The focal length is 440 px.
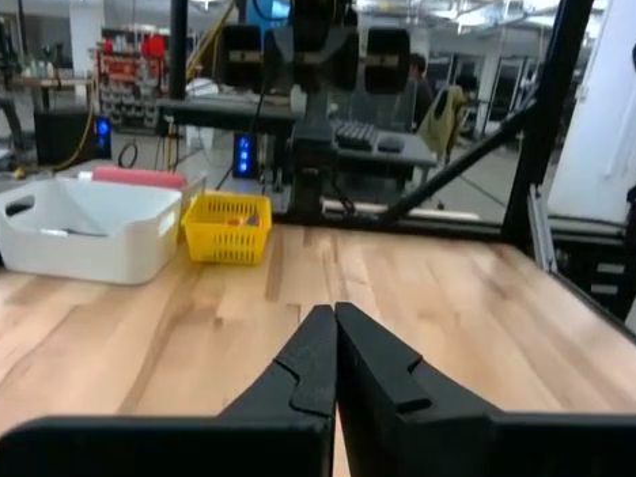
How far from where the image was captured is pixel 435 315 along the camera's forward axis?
50.6cm

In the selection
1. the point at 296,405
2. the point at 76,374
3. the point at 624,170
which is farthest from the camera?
the point at 624,170

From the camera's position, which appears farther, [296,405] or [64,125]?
[64,125]

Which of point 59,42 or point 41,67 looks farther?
point 59,42

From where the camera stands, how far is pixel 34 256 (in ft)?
1.567

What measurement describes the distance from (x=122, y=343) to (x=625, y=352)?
0.508 m

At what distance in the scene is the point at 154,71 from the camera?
4266 mm

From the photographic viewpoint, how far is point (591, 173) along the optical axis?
3.356m

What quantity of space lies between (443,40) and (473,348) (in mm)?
3907

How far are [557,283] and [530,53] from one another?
3933 millimetres

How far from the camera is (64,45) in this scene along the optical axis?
4.027 m

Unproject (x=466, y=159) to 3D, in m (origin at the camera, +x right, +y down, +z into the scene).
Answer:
(0.240, -0.127, 0.730)

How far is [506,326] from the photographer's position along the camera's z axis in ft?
1.642

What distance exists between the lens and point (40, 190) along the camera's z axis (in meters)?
0.559

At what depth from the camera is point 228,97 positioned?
4.300 ft

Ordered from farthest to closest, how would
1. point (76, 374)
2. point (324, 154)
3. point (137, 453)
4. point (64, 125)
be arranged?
point (64, 125) > point (324, 154) > point (76, 374) > point (137, 453)

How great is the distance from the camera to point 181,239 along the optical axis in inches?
24.49

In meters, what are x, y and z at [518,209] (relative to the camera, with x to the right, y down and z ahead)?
(0.333, -0.047, 0.753)

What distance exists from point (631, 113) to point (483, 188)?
1.142 meters

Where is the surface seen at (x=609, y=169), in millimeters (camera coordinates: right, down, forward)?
(2078, -494, 3262)

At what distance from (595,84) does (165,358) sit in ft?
12.189

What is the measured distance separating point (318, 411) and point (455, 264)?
636 mm
